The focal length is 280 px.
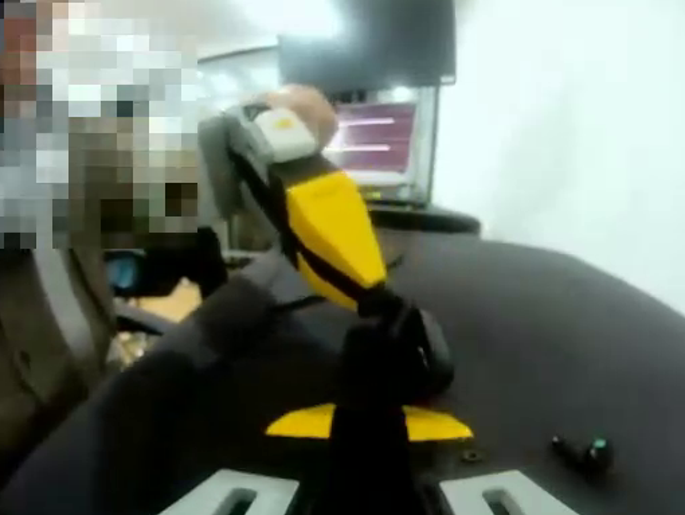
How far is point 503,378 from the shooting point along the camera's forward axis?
14.3 centimetres

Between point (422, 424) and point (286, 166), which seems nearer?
point (422, 424)

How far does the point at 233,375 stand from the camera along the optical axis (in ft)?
0.476

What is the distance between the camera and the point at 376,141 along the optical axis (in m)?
0.776

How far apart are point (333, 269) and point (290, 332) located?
0.310 feet

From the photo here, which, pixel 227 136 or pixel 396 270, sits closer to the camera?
pixel 227 136

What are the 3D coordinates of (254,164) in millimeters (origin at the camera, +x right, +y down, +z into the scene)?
(-44, -46, 132)

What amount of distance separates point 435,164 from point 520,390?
216.3cm

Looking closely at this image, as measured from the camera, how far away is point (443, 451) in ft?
0.217

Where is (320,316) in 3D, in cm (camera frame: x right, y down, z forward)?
(-1.8, 4.7, 22.6)

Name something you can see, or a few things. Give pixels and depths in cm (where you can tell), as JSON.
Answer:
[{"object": "lit screen", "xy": [372, 136], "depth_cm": 78.4}, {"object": "black rounded charging case", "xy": [404, 343]}, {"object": "loose black earphone", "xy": [580, 455], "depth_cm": 7.2}, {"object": "black table", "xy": [638, 357]}, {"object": "person", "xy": [34, 318]}, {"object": "dark monitor", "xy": [375, 32], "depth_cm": 64.2}]

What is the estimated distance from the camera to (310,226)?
0.103 meters

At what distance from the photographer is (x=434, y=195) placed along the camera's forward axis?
2.110m

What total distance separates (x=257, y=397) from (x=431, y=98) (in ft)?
8.088

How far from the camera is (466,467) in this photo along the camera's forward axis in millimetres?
56

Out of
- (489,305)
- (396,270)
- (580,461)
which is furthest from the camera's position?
(396,270)

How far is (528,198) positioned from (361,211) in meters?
0.995

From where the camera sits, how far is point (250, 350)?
0.173m
